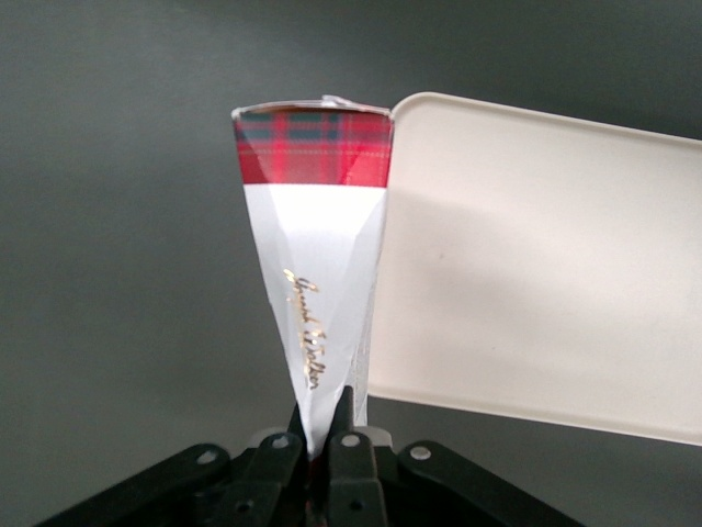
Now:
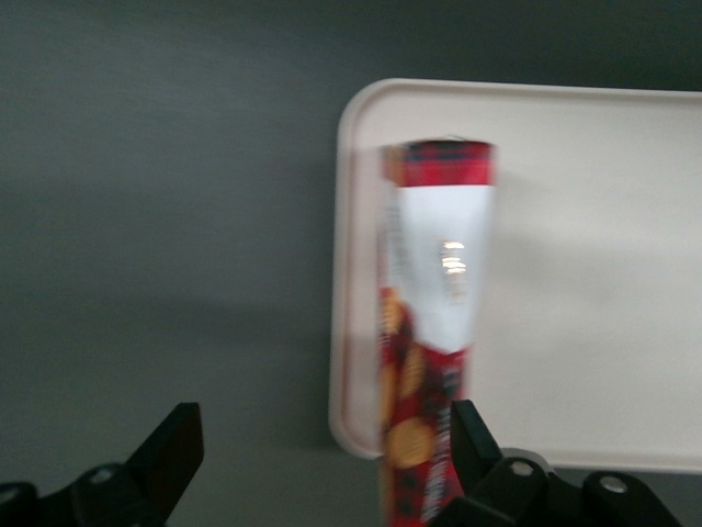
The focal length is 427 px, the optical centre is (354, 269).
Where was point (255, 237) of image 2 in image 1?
hidden
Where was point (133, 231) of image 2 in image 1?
[198, 184]
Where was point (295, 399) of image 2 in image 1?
hidden
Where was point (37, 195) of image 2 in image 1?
[124, 146]
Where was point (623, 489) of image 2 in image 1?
on the gripper
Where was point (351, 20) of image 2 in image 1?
[397, 41]
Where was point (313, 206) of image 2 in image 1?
hidden
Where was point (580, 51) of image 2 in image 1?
[568, 89]
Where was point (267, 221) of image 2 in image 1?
hidden
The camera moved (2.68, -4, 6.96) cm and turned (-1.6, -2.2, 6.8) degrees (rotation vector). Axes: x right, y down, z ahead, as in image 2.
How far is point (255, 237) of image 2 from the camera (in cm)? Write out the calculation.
In image 1: hidden, so can't triangulate
Depth by eye ≈ 29.6 cm
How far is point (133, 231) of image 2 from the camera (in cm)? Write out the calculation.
In image 1: (198, 184)
Lens distortion: small
Corrected for the turn = (198, 184) rotated by (1.6, 2.2, -6.8) degrees = (206, 191)
Parallax in x = 206 - 133 = 73 px
Pixels from centre = 206 - 354 = -148 px
Depth = (focal length × move right - pixels from centre × move ahead) / parallax = (427 × 2.68 - (-148) × 6.96) / 73 = (1144.36 - (-1030.08)) / 73 = 2174.44 / 73 = 29.8 cm
